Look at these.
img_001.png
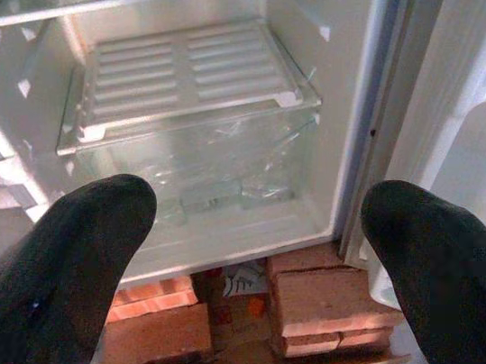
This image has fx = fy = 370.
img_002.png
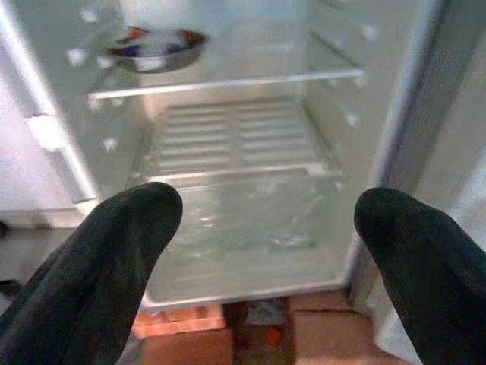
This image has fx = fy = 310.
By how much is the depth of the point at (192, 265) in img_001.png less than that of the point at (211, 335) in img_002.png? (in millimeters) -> 104 mm.
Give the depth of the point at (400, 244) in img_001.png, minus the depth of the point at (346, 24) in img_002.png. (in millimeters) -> -354 mm.
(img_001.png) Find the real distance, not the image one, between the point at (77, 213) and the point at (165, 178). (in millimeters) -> 530 mm.
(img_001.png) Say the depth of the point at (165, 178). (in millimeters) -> 590 mm.
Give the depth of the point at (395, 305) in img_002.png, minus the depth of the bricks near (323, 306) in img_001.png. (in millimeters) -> -519 mm.
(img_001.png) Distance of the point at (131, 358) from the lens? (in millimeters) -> 676 mm.
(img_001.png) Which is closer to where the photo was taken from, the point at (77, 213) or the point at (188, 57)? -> The point at (77, 213).
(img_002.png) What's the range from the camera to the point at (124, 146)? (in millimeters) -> 511 mm.
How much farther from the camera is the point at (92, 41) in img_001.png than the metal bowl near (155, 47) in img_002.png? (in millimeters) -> 193 mm.
